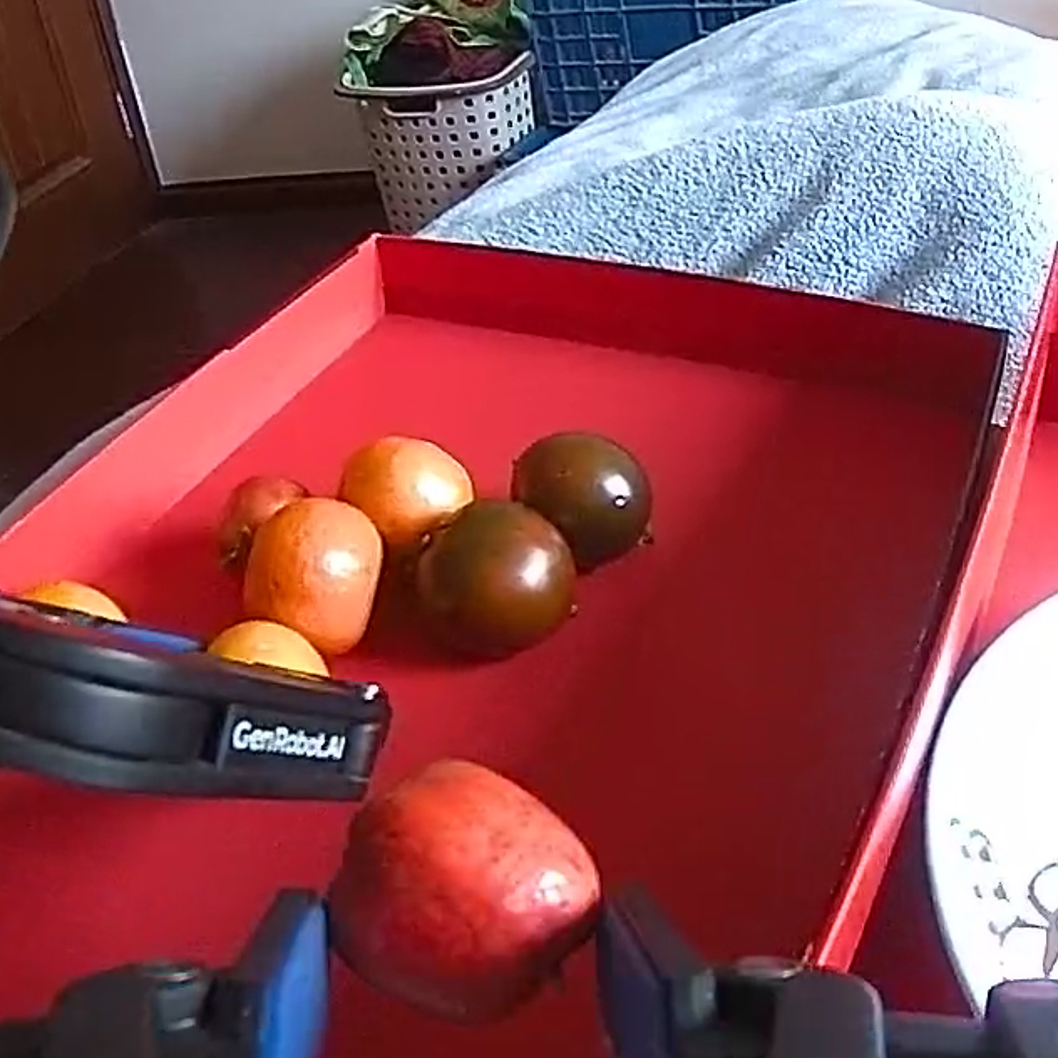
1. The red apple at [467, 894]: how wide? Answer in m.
It's about 0.029 meters across.
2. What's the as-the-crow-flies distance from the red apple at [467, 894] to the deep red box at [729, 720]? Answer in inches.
They're about 6.7 inches apart.
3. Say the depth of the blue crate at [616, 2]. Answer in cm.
Estimated at 171.8 centimeters.
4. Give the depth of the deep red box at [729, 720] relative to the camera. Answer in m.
The camera is 0.290 meters from the deep red box at [729, 720].
